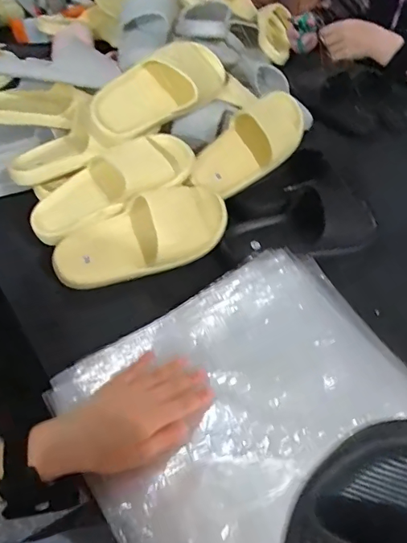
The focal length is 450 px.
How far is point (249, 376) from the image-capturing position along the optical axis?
51.3 centimetres

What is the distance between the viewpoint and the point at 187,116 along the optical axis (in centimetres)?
74.1

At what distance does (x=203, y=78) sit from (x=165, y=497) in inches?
28.28

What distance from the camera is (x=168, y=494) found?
43.0 centimetres

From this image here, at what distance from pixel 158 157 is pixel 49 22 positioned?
73.3cm

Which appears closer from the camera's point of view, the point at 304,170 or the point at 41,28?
the point at 304,170

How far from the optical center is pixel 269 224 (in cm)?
69.1

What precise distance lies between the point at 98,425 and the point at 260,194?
44.3cm

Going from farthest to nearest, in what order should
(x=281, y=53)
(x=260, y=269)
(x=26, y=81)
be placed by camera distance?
1. (x=281, y=53)
2. (x=26, y=81)
3. (x=260, y=269)

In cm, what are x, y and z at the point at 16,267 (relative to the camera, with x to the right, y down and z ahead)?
(-28.8, -0.6, 69.1)

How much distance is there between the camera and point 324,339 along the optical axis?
1.717 ft

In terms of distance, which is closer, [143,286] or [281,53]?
[143,286]

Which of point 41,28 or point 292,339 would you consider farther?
point 41,28

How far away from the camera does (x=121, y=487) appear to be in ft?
1.384

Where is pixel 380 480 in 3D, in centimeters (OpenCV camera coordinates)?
(7.6, 9.0, 19.2)

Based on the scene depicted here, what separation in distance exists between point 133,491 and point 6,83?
2.434 feet

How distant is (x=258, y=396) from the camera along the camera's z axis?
19.45 inches

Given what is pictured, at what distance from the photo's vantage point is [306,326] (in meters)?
0.537

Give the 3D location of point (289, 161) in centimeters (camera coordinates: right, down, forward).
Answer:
(14.8, -18.8, 77.0)

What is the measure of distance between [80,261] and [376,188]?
1.884 feet

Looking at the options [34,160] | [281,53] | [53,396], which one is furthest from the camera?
[281,53]

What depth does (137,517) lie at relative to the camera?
1.358 ft

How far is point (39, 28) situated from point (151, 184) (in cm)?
75.2
